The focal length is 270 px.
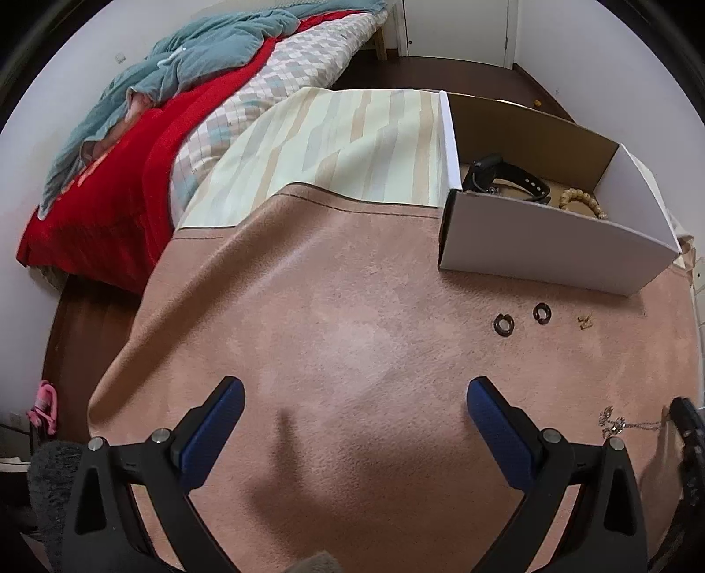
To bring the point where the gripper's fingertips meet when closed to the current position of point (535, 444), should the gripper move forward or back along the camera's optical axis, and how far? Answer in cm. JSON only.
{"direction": "back", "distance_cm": 7.0}

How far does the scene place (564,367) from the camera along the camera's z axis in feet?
0.42

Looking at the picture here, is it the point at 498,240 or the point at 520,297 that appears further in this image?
the point at 520,297

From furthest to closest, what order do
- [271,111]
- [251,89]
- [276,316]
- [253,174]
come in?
[251,89] > [271,111] > [253,174] > [276,316]

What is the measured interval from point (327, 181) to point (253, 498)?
22.3cm

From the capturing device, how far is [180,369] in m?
0.16

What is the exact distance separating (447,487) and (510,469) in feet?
0.22

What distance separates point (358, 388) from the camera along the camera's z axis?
0.475ft

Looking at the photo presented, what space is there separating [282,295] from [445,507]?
165 mm

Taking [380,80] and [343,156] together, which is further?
[380,80]

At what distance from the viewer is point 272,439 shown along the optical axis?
5.40 inches

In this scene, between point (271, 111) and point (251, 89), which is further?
point (251, 89)

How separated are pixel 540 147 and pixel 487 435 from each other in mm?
224

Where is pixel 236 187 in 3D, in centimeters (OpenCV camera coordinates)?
(-11.5, -10.9, 23.0)

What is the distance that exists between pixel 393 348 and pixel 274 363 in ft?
0.24

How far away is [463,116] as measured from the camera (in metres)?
0.16

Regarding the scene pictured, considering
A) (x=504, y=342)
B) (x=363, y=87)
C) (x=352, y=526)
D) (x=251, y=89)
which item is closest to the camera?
(x=352, y=526)

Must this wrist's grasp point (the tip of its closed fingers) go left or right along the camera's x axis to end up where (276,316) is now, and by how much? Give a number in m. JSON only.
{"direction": "left", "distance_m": 0.050}

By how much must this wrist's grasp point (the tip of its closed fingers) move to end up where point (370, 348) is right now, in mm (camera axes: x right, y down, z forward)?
(9, -6, 23)

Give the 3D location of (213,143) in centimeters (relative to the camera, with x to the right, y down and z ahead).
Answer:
(-17.5, -19.3, 26.1)

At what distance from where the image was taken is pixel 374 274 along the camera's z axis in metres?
0.17

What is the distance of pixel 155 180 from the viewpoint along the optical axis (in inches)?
9.21

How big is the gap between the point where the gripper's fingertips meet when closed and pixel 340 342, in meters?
0.03

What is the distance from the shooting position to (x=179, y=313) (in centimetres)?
16.2

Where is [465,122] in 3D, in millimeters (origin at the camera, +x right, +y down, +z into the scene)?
(88, -140, 168)

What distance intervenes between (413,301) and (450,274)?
3.1cm

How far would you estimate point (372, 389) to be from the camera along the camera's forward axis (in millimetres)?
144
